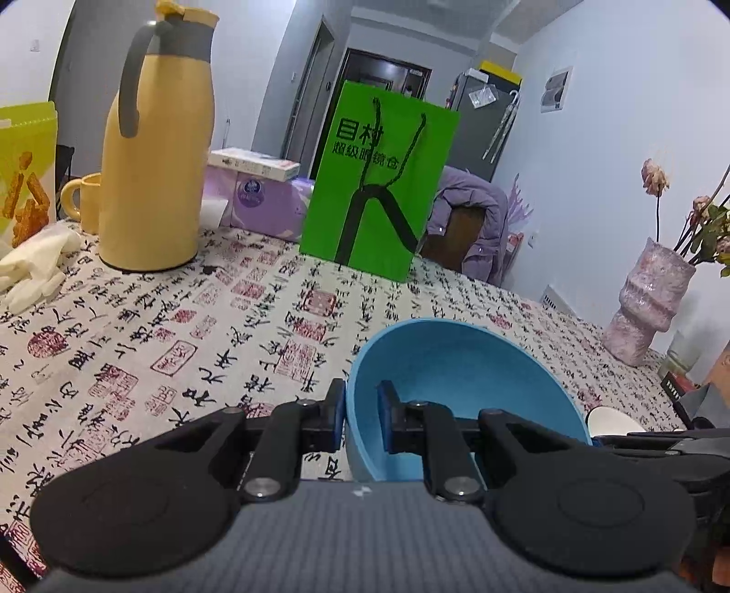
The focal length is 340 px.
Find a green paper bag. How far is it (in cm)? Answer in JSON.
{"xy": [388, 143], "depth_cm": 45.2}
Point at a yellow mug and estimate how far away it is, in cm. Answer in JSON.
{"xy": [90, 186], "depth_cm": 35.7}
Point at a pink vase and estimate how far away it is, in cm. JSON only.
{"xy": [650, 297], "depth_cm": 47.8}
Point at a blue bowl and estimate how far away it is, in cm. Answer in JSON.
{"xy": [465, 367], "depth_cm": 22.2}
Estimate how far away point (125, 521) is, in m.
0.039
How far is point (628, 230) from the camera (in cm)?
102.3
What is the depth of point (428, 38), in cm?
362.8
